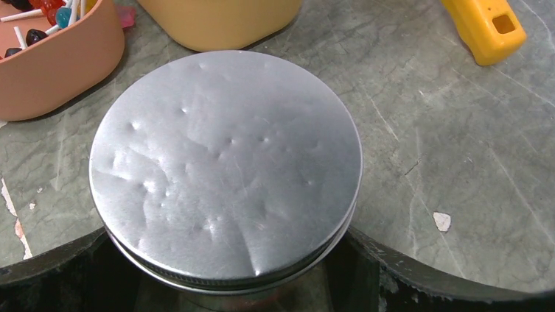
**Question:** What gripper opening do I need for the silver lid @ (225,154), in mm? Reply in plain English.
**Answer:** The breadth of the silver lid @ (225,154) is about 77 millimeters.

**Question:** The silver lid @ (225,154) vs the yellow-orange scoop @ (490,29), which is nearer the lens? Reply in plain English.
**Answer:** Of the silver lid @ (225,154) and the yellow-orange scoop @ (490,29), the camera is closer to the silver lid.

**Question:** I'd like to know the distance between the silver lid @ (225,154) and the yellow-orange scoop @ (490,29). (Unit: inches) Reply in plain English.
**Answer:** The segment joining the silver lid @ (225,154) and the yellow-orange scoop @ (490,29) has a length of 7.8 inches.

